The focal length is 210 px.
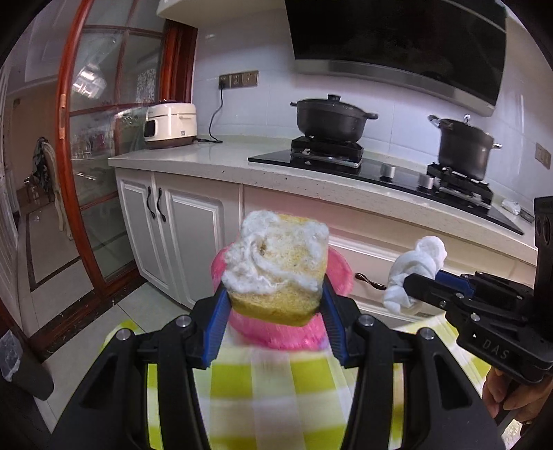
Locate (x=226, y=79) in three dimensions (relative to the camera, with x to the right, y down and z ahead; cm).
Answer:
(-27.8, -83.1, 96.6)

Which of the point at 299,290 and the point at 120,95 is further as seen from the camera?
the point at 120,95

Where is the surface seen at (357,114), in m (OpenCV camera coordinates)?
(0.235, -0.326, 0.522)

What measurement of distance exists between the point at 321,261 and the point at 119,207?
52.40 inches

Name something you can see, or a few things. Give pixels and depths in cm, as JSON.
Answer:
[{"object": "white kitchen cabinets", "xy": [186, 235], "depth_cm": 68.9}, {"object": "pink plastic bag", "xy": [340, 273], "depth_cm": 36.7}, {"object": "knotted white tissue wad", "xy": [415, 266], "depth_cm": 14.1}]

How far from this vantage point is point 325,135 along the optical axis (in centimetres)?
57.2

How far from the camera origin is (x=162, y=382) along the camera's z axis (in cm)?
4.5

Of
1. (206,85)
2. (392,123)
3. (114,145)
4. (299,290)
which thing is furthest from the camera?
(206,85)

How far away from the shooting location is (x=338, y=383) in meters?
0.23

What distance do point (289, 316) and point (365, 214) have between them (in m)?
0.35

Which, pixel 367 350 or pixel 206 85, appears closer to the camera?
pixel 367 350

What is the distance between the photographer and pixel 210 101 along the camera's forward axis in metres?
1.06

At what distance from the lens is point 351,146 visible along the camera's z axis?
56.1 cm

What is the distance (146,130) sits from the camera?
82.0 cm

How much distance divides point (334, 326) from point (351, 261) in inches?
16.13

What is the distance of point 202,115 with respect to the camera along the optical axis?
111.5 cm

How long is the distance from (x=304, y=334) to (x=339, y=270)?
0.15 metres

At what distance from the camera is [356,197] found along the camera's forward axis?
1.231 ft
